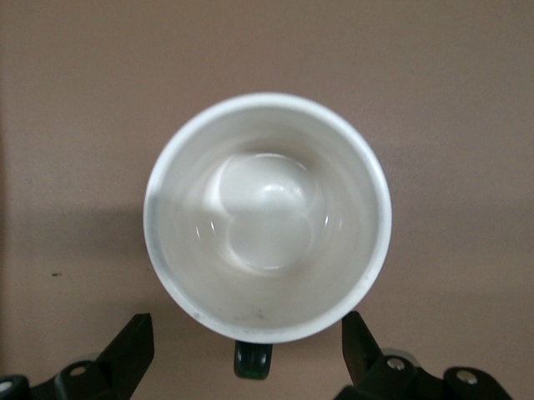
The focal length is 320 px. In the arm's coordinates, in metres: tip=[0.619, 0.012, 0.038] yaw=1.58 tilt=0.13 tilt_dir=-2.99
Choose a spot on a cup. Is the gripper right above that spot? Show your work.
Cup: at (268, 210)
Going straight down, the gripper lands at: (247, 318)
Gap right in the image ≈ 0.011 m
Gap up in the image ≈ 0.055 m
Image right, in the arm's axes = (cos(yaw), sin(yaw)) = (cos(1.58), sin(1.58)) = (-0.009, 1.000)
Image up, in the arm's axes = (-sin(yaw), cos(yaw)) = (-1.000, -0.009)
Move = gap right × image right + gap up × image up = 0.011 × (-0.009, 1.000) + 0.055 × (-1.000, -0.009) = (-0.055, 0.011) m
Goal = tip + move = (0.619, 0.012) + (-0.055, 0.011) = (0.564, 0.023) m
Distance to move = √((-0.055)² + 0.011²) = 0.056 m
Lined up (within 0.02 m)? 0.056 ≥ 0.02, so no
